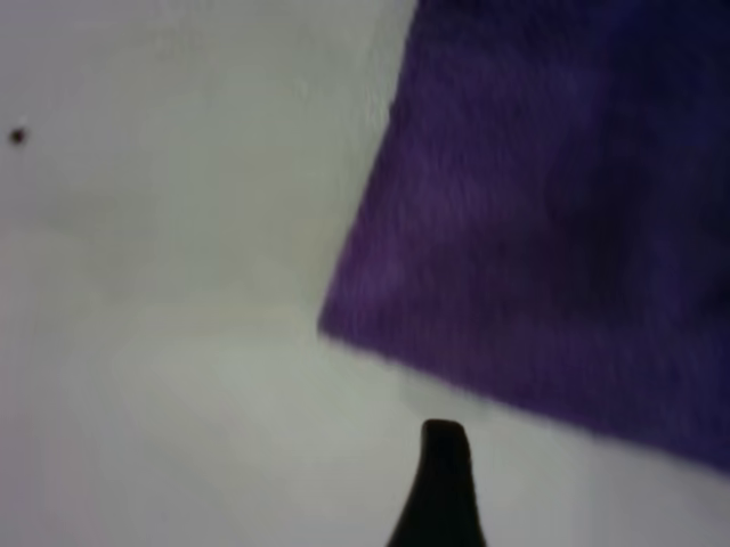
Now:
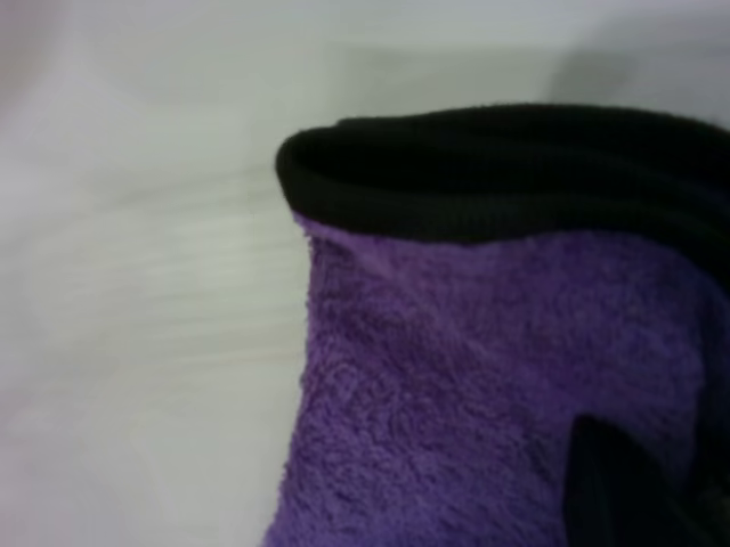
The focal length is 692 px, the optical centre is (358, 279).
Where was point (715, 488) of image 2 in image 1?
on the gripper
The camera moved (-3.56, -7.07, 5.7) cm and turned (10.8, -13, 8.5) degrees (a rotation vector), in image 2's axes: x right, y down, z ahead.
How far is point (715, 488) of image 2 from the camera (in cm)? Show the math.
In image 1: it moves with the camera, so can't triangulate
Estimated depth: about 10.9 cm
